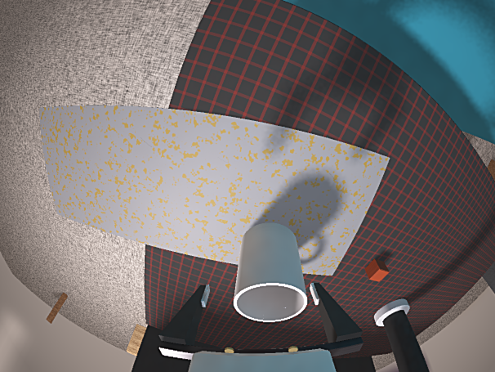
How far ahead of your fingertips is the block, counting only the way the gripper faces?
Roughly 0.101 metres.
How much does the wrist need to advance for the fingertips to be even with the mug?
Roughly 0.035 metres.
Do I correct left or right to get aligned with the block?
Right.
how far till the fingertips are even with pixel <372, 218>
Roughly 0.104 metres.
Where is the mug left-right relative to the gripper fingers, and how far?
Right 0.010 metres.
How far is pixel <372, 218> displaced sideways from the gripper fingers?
Right 0.154 metres.
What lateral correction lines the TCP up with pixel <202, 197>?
Left 0.067 metres.
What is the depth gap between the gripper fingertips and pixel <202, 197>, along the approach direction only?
Roughly 0.102 metres.
